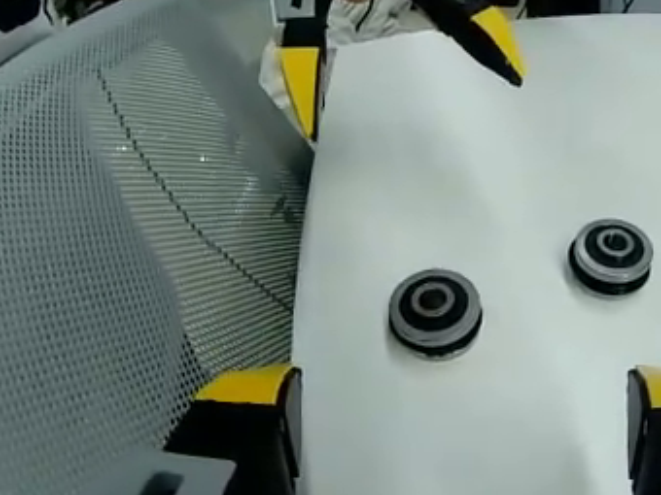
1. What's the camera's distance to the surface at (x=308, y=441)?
17 cm
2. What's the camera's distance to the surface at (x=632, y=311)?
16 cm
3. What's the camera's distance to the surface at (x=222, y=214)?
25 cm
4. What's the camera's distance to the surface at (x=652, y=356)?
14 cm
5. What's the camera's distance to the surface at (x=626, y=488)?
11 cm
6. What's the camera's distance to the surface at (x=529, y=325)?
18 cm
